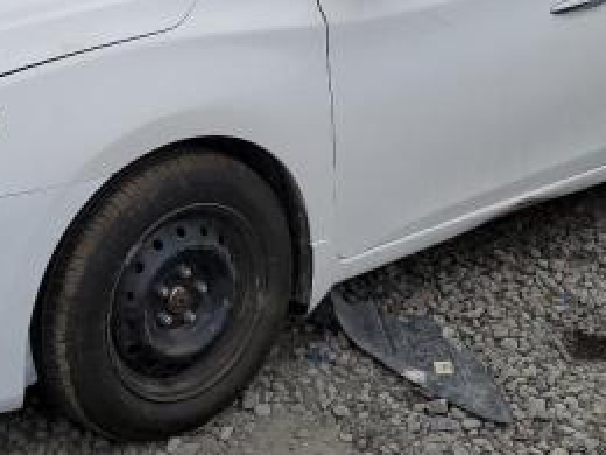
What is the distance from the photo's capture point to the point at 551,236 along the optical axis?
428cm

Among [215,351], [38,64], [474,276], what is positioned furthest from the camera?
[474,276]

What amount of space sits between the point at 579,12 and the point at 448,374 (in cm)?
119

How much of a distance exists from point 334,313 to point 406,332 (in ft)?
0.76

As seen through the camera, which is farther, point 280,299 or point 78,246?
point 280,299

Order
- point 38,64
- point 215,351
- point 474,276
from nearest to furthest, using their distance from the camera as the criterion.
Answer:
1. point 38,64
2. point 215,351
3. point 474,276

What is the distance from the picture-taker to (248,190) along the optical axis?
2.93 m

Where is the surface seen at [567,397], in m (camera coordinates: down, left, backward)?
(0.46, -0.73, -3.33)

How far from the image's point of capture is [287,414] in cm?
321

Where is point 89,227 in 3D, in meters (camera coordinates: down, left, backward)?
(0.00, 0.48, -2.66)

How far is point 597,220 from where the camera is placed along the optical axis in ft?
14.6

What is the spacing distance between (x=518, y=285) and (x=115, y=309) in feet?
5.25

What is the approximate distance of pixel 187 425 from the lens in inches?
120

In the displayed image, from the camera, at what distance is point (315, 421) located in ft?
10.5

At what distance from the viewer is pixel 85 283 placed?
268 centimetres

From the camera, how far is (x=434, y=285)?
3.88m

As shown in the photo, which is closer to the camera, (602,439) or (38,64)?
(38,64)

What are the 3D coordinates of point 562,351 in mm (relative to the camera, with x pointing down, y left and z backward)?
(362, -770, -3564)

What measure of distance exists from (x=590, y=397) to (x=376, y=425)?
0.63m

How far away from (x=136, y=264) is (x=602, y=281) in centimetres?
182

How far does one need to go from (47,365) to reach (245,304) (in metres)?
0.56

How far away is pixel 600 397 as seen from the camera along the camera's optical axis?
3343mm
